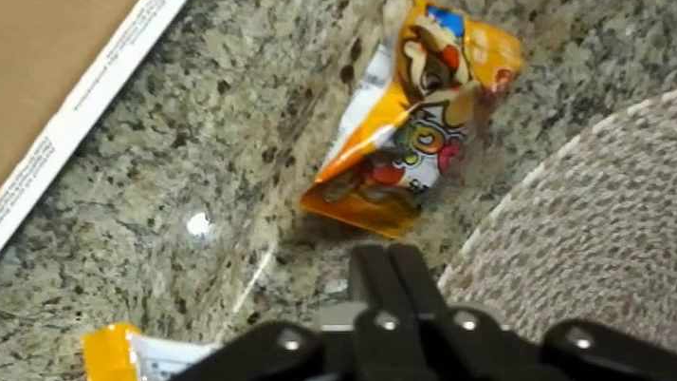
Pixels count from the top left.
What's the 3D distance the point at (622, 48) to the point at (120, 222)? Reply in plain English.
The point at (622, 48) and the point at (120, 222) are 30.2 centimeters apart.
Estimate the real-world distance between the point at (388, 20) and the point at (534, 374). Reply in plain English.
In the real scene, the point at (388, 20) and the point at (534, 374) are separated by 23.7 centimeters, point to point.
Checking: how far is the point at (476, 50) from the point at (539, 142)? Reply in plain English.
The distance from the point at (476, 50) to the point at (539, 142) is 9.5 centimeters.
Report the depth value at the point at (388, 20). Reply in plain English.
In this image, the depth of the point at (388, 20) is roughly 32.0 centimeters.
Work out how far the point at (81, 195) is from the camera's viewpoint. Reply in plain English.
The estimated depth of the point at (81, 195) from the camera is 39.2 centimeters.
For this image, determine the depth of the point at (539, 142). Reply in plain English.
In this image, the depth of the point at (539, 142) is roughly 40.2 centimeters.
